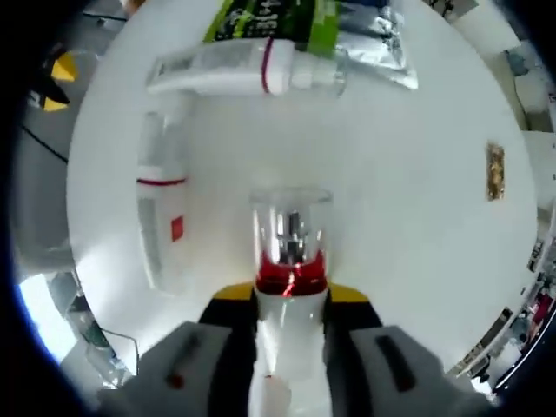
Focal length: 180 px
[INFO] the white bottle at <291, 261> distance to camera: 8 centimeters
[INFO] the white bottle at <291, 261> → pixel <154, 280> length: 10 centimeters
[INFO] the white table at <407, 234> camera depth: 12 centimeters
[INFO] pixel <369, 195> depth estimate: 11 centimeters
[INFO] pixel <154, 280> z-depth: 9 centimeters
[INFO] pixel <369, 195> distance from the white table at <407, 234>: 5 centimeters
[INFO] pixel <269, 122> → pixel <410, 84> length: 11 centimeters
